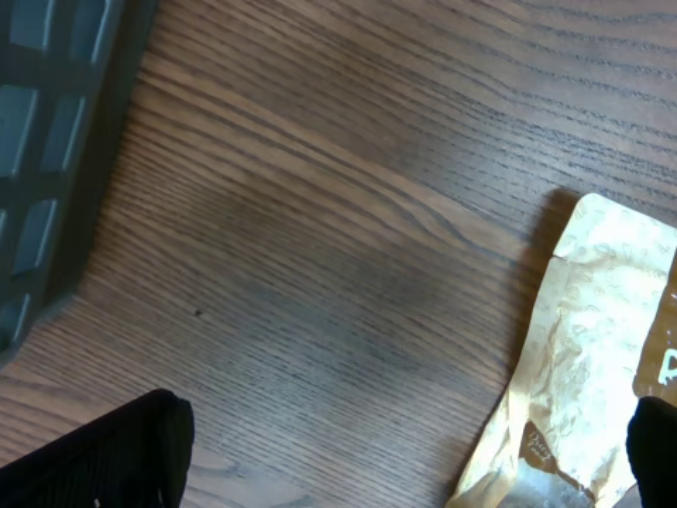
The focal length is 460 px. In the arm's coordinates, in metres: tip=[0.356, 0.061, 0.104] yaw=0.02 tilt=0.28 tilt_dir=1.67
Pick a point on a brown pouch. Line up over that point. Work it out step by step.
Brown pouch: pixel (657, 369)
Where the gripper would land: (408, 285)
Gap right in the picture ≈ 0.097 m
Gap up in the picture ≈ -0.022 m
Picture right, in the arm's axes = (cos(yaw), sin(yaw)) = (cos(0.02), sin(0.02)) = (1.000, 0.020)
Picture up, in the arm's axes = (-sin(yaw), cos(yaw)) = (-0.020, 1.000)
Move = gap right × picture right + gap up × picture up = 0.097 × (1.000, 0.020) + (-0.022) × (-0.020, 1.000) = (0.097, -0.020) m
Target = tip + move = (0.356, 0.061) + (0.097, -0.020) = (0.453, 0.041) m
Distance to move = √(0.097² + (-0.020)²) = 0.099 m
Lined up to begin with (within 0.02 m)? 0.099 ≥ 0.02, so no
